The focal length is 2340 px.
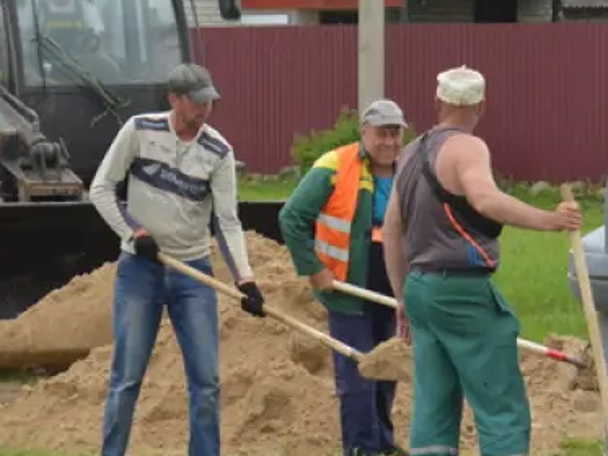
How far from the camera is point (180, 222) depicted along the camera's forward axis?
9.89 meters

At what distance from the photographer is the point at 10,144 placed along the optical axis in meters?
13.7

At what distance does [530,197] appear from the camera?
2673 cm

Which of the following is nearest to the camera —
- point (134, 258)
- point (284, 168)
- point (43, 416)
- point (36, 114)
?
point (134, 258)

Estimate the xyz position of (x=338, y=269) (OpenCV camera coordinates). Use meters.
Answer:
(0.15, 0.18, 10.32)

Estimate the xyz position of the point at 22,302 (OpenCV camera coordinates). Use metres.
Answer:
(-1.59, 0.42, 13.60)

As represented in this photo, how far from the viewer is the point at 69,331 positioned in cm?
1304

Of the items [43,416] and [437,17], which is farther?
[437,17]

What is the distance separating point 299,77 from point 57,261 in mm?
17527

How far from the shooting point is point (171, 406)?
11.7m

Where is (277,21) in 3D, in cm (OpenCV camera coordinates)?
(-40, -315, 3592)

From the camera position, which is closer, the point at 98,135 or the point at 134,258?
the point at 134,258

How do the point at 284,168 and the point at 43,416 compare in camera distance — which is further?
the point at 284,168

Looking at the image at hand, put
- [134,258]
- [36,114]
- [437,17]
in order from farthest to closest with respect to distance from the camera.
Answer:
[437,17], [36,114], [134,258]

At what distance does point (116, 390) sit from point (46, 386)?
2533mm

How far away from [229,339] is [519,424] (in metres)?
4.53

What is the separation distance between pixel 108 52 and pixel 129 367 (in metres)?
5.28

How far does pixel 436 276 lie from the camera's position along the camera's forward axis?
7968 millimetres

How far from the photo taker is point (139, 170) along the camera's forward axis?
9.96 metres

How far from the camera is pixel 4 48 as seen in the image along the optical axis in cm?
1459

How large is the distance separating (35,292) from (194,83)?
162 inches

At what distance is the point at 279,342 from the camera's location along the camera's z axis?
12.3 meters

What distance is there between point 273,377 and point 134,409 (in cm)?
144
